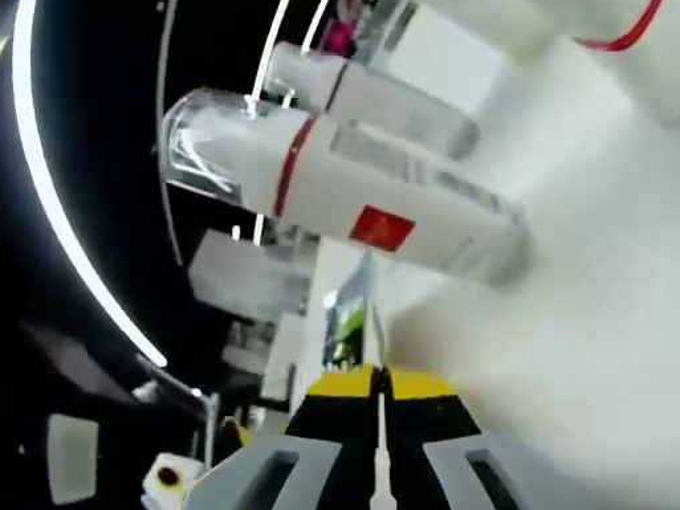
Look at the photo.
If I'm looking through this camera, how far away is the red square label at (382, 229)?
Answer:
80 millimetres
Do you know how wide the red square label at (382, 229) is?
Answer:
15 millimetres
